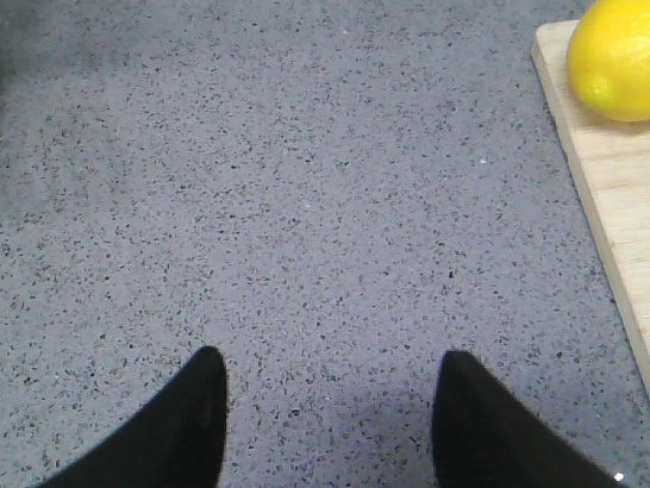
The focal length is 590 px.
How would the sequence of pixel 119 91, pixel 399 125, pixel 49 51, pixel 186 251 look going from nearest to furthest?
pixel 186 251 → pixel 399 125 → pixel 119 91 → pixel 49 51

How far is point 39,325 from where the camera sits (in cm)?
31.6

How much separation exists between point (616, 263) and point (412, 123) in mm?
137

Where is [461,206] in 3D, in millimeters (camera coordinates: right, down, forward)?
(74, -20, 318)

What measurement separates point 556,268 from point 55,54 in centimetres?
35.5

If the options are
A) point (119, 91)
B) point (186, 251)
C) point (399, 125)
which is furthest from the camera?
point (119, 91)

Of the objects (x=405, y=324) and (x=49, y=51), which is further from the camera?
(x=49, y=51)

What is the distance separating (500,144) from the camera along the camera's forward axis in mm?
333

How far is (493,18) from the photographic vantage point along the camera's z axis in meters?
0.377

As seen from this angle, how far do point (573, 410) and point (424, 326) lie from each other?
0.074 metres

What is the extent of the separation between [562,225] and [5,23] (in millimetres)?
408

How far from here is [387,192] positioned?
1.074 ft

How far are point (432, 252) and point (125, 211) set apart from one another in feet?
0.582

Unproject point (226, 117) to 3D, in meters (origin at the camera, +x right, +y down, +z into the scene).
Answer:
(-0.061, -0.079, 0.366)

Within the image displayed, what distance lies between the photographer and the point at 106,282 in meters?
0.323

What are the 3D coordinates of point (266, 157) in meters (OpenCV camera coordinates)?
(-0.035, -0.052, 0.349)

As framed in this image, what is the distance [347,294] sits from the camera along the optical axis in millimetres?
302

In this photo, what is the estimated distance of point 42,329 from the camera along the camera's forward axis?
315 mm

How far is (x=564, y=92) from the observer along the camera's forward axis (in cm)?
32.1

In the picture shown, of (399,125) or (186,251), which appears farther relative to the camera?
(399,125)

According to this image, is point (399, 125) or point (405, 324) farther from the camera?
point (399, 125)

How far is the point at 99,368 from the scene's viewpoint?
11.86 inches

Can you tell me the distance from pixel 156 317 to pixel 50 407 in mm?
64
